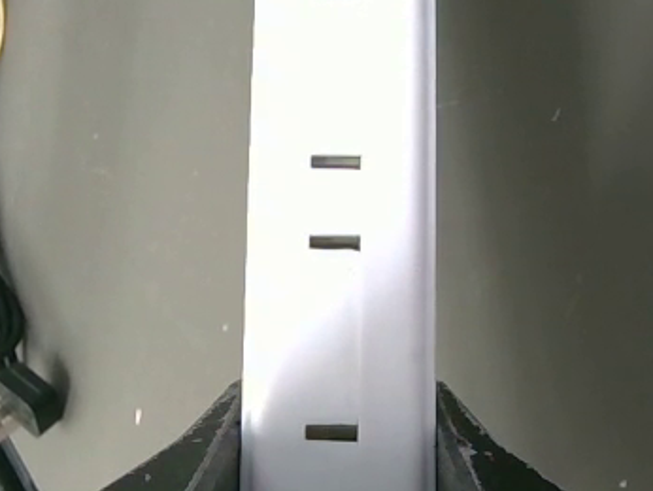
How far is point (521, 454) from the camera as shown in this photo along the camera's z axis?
0.19 m

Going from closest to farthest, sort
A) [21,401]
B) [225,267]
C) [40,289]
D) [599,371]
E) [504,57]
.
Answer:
[599,371] → [504,57] → [225,267] → [21,401] → [40,289]

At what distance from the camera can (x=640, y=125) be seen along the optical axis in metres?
0.17

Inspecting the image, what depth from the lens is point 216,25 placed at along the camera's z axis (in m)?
0.30

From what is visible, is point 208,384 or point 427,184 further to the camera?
point 208,384

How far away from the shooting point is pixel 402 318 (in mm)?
112

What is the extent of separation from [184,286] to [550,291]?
17.9cm

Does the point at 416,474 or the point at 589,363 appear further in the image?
the point at 589,363

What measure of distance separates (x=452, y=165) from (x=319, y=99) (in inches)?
3.78

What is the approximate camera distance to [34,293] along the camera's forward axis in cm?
45.2

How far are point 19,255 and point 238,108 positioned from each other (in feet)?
0.81

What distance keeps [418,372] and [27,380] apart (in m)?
0.35

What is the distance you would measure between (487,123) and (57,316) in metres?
0.31

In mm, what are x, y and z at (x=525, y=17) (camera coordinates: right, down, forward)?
(51, -58, 192)

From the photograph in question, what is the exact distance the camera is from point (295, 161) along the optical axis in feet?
0.39

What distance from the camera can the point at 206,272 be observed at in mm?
306

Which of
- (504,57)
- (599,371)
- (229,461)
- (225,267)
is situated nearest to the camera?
(229,461)

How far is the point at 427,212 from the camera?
117 mm

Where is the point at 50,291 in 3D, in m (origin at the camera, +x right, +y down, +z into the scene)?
(-0.160, 0.027, 0.433)

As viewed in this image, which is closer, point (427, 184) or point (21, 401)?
point (427, 184)

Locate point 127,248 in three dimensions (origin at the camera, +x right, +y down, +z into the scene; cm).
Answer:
(-9.5, 0.2, 35.9)

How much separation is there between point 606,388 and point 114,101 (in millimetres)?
281

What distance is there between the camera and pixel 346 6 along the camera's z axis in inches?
4.87
